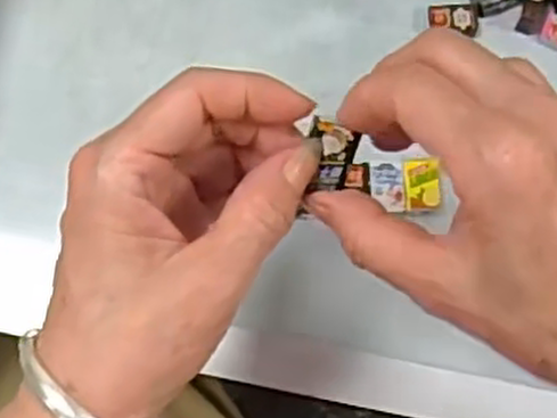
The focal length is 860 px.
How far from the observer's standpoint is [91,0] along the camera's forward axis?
45.0cm

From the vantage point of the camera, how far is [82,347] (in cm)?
25.4

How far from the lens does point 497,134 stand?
9.26 inches

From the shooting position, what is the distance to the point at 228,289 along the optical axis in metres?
0.259

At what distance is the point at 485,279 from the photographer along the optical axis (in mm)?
252

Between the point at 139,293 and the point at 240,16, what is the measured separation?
0.230 metres

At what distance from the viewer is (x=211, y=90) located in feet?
0.884

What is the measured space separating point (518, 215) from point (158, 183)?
0.109 meters

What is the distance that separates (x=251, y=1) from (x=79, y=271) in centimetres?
23.2

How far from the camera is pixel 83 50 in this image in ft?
1.452

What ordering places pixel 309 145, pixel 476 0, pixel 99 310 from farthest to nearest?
pixel 476 0, pixel 309 145, pixel 99 310

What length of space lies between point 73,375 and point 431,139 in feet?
0.406

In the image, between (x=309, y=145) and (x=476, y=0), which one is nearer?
(x=309, y=145)

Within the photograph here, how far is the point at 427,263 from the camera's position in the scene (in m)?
0.264

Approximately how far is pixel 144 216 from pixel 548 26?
270mm

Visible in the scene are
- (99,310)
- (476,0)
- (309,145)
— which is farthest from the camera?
(476,0)

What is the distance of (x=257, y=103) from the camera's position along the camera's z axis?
0.904 ft

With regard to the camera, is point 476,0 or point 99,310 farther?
point 476,0

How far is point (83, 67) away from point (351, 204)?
21.2 cm

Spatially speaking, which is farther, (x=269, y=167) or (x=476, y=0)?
(x=476, y=0)

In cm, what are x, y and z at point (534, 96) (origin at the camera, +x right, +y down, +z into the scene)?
(7.6, -3.3, 25.1)

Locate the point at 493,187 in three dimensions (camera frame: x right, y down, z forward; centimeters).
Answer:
(6.0, -0.6, 23.7)

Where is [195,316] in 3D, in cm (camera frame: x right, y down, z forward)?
(-2.4, 3.1, 25.7)
